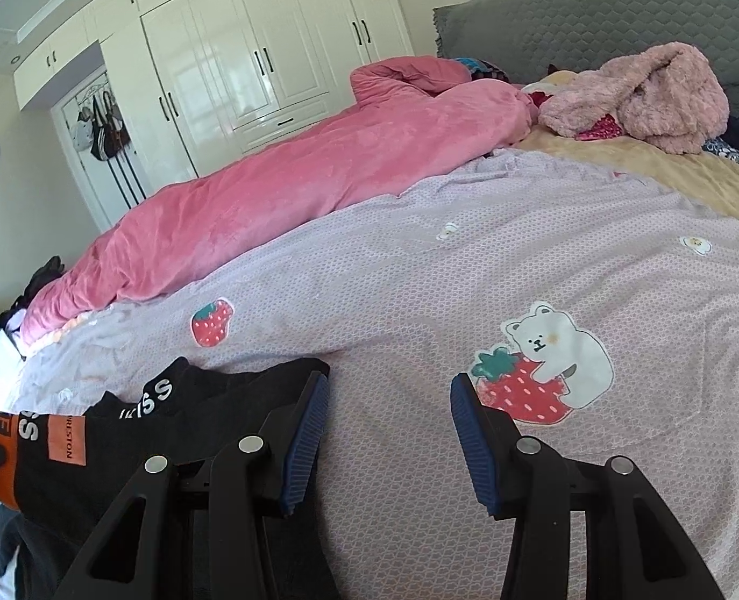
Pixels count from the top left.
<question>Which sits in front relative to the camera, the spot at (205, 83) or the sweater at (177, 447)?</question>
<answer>The sweater at (177, 447), I think.</answer>
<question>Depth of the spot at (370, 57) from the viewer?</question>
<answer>That's 211.6 cm.</answer>
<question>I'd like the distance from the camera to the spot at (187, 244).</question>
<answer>Looks like 41.7 cm.</answer>
